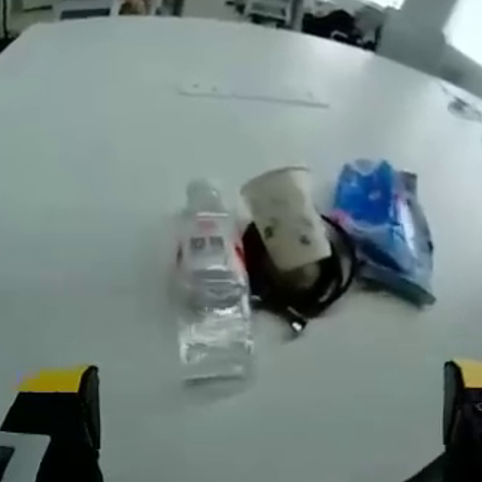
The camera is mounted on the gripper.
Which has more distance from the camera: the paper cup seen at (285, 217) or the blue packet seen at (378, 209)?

blue packet

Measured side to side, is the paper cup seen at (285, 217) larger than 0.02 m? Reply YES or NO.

YES

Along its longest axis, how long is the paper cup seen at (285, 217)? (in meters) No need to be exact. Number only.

0.08

